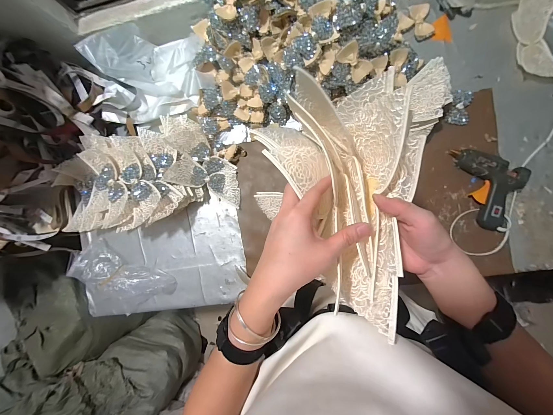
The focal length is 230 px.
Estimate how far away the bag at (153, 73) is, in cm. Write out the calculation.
Edge pixels: (100, 71), (200, 39)
Physical size ≈ 27.7 cm
Apparent size = √((200 − 100)² + (71 − 39)²) = 105 px
Distance from the camera = focal length × physical size / apparent size = 230 × 27.7 / 105 = 60.7 cm
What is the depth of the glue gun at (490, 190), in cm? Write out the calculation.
Edge pixels: (448, 152), (525, 185)
Physical size ≈ 20.7 cm
Apparent size = √((525 − 448)² + (185 − 152)²) = 84 px
Distance from the camera = focal length × physical size / apparent size = 230 × 20.7 / 84 = 56.7 cm
